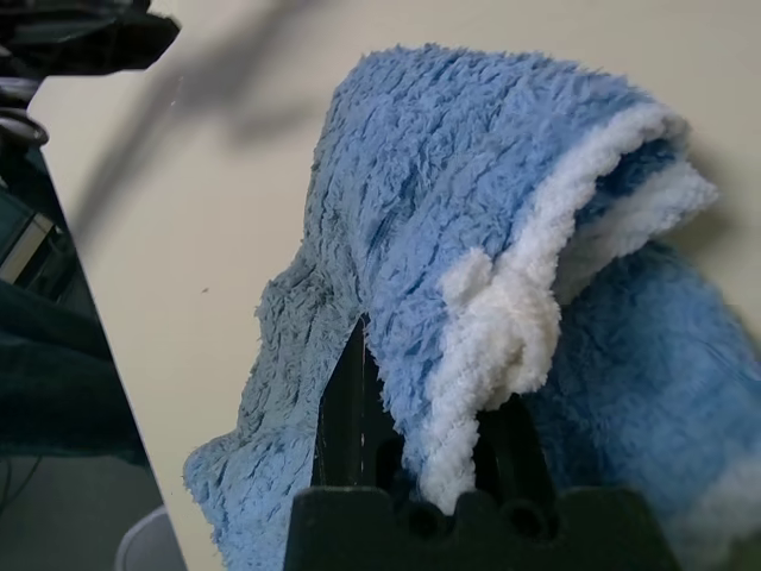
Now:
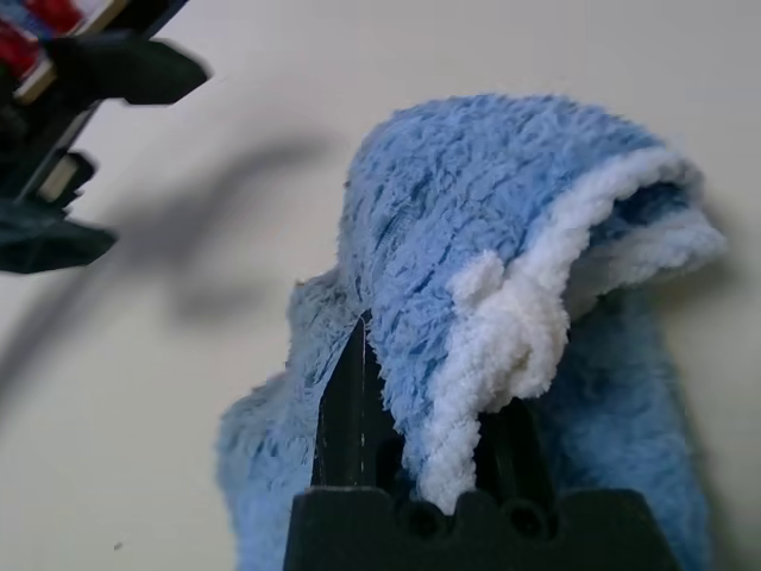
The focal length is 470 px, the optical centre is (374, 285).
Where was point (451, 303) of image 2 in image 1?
moved
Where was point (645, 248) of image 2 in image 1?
moved
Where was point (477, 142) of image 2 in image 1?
moved
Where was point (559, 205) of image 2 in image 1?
moved
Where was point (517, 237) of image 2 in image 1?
moved
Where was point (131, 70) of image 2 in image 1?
out of view
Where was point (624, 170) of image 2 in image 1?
moved
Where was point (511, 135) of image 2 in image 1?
moved
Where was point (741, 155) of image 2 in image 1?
out of view
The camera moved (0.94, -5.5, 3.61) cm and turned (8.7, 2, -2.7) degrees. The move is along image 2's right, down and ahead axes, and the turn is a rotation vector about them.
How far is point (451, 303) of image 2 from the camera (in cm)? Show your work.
Same point in image 1: it moved, so can't triangulate
Estimated depth ≈ 8.0 cm
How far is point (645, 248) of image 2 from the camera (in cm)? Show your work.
Same point in image 1: it moved, so can't triangulate
Estimated depth ≈ 9.5 cm
